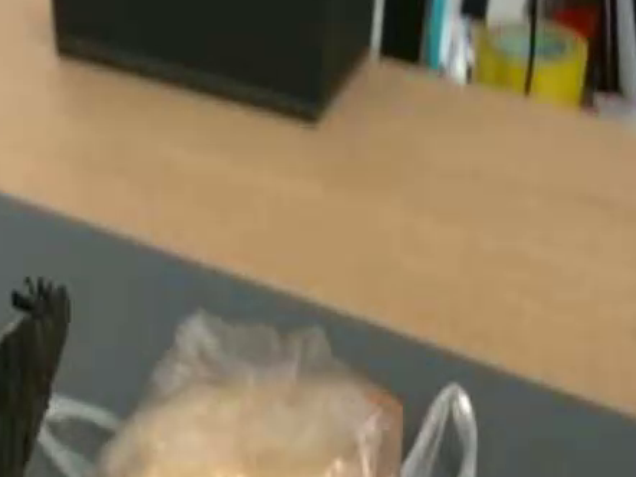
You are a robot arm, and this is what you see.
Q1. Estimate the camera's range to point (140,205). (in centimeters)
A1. 36.3

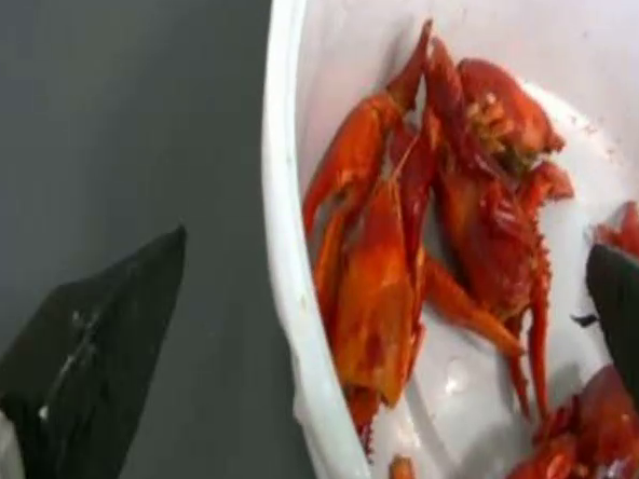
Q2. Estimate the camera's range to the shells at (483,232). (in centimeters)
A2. 18.3

